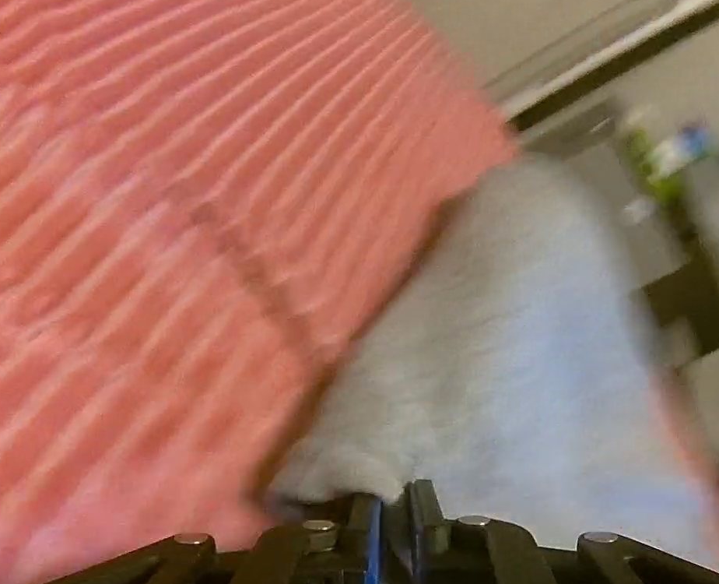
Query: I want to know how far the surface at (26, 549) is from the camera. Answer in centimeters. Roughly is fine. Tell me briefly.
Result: Estimated at 12cm.
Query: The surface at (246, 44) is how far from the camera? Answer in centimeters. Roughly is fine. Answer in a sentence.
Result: It's 29cm away.
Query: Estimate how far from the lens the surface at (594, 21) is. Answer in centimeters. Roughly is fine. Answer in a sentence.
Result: The camera is 158cm from the surface at (594, 21).
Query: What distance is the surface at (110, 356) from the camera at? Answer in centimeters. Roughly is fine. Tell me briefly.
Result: Approximately 17cm.
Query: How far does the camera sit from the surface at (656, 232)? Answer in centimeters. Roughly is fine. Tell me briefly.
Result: Maybe 141cm.
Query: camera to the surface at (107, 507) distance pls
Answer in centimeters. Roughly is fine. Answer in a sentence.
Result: The camera is 15cm from the surface at (107, 507).
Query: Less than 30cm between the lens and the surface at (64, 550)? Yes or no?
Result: Yes
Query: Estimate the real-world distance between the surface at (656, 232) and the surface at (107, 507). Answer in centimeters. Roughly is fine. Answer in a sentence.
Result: It's about 154cm.
